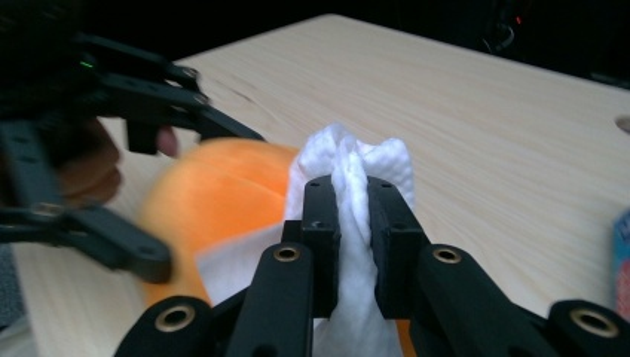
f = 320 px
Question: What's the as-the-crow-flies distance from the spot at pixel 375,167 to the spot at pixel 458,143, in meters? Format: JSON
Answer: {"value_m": 0.248}

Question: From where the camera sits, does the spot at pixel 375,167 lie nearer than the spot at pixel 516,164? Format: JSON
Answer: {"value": true}

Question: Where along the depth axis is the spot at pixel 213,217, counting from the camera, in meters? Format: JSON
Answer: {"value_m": 0.108}

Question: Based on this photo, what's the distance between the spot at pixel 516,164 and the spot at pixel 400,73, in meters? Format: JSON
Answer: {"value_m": 0.216}

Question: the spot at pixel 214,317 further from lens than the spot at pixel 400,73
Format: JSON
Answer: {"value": false}

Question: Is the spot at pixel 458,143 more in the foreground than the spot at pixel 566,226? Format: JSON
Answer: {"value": false}

